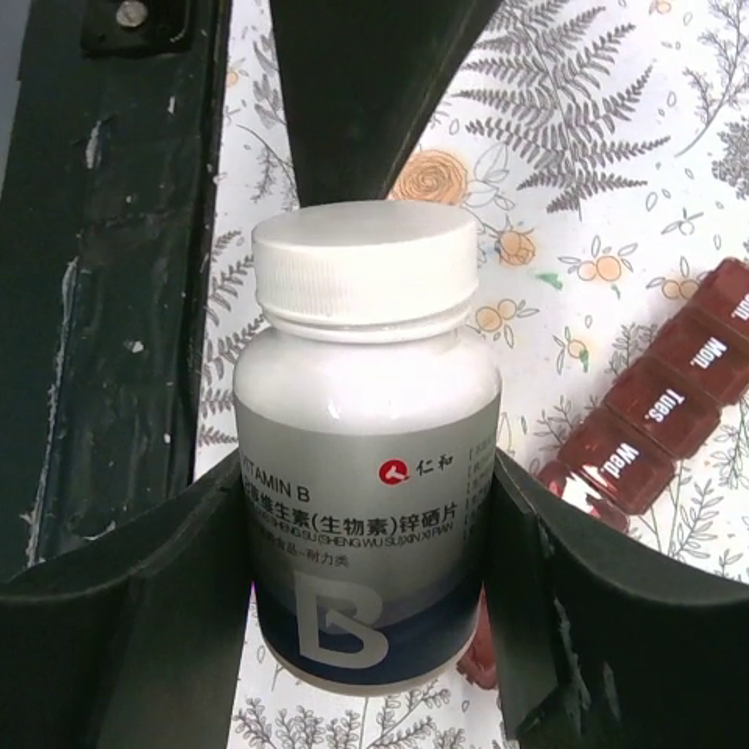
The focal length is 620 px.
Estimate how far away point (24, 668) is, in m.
0.05
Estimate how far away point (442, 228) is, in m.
0.10
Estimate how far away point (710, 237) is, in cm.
28.2
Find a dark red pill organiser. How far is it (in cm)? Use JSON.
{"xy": [682, 390], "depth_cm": 24.2}
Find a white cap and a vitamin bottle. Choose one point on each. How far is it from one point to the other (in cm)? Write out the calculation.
White cap: pixel (365, 266), depth ≈ 9.2 cm
Vitamin bottle: pixel (364, 515), depth ≈ 10.2 cm
Offset in the image plane ≈ 4.0 cm
Depth offset = 10.2 - 9.2 = 1.0 cm
Straight-line distance = sqrt(offset in the image plane^2 + depth offset^2) = sqrt(4.0^2 + 1.0^2) = 4.1 cm
